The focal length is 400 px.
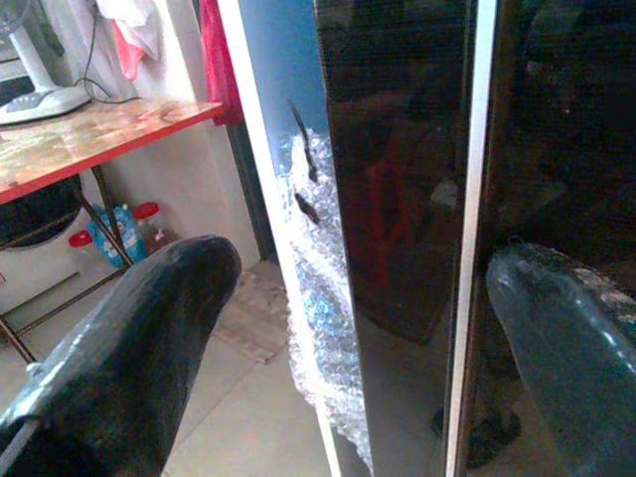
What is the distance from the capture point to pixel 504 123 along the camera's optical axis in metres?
0.088

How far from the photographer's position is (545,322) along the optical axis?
7.5 centimetres

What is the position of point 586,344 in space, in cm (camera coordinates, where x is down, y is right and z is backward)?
(1.8, 4.4, -6.5)

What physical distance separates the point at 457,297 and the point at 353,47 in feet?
0.229

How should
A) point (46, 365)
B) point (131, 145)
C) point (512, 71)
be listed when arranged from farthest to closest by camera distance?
1. point (131, 145)
2. point (512, 71)
3. point (46, 365)

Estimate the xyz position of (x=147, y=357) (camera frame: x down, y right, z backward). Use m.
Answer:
(0.019, -0.026, -0.062)

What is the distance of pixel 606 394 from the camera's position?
0.062 meters

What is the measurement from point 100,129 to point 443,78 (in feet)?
3.251

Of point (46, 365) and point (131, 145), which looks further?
point (131, 145)

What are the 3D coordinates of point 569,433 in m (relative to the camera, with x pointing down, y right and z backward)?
(0.034, 0.043, -0.069)

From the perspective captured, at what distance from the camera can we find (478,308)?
0.353 feet

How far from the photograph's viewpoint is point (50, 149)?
86.6cm

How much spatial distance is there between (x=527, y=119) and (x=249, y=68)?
10.53 inches

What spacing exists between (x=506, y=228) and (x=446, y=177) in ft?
0.061

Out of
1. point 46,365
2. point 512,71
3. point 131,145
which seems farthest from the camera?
point 131,145

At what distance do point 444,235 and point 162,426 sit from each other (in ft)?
0.254

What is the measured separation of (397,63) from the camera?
91mm

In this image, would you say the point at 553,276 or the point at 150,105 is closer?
the point at 553,276

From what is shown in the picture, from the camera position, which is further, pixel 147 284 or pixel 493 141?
pixel 493 141

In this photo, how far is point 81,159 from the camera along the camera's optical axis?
0.785 meters

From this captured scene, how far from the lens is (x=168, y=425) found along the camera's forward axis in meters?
0.068

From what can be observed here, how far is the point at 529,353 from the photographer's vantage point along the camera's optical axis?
81 millimetres

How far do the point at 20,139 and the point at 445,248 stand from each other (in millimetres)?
1112
